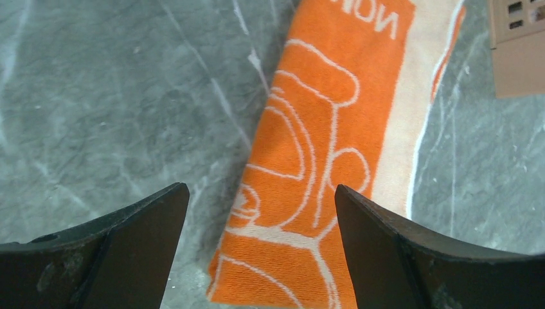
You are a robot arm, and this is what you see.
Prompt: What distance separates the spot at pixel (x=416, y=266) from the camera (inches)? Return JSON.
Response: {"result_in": 2.6}

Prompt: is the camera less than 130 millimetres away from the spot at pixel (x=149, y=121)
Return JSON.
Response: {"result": false}

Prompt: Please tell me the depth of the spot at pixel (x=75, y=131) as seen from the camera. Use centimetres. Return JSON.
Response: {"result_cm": 18.6}

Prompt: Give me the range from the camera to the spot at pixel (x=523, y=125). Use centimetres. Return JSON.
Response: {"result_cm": 38.8}

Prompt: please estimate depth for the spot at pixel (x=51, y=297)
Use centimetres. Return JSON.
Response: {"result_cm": 6.0}

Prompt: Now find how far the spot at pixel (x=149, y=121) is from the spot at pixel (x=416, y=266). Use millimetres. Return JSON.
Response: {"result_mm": 193}

